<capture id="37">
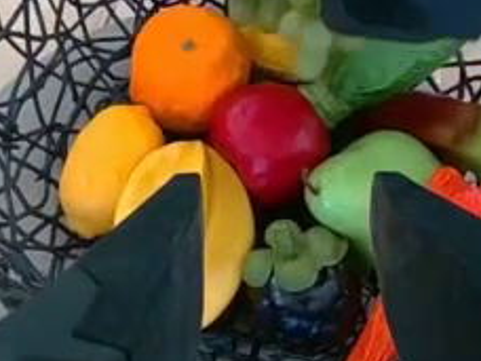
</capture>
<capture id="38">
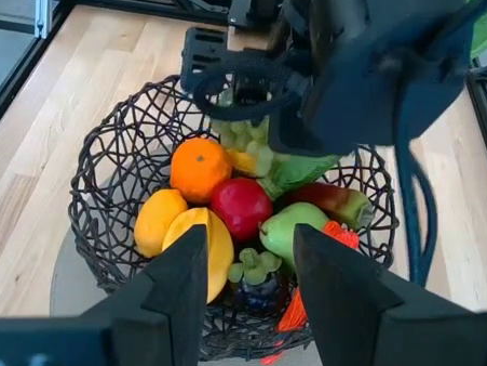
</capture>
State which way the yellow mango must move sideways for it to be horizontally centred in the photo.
right
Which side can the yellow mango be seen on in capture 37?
left
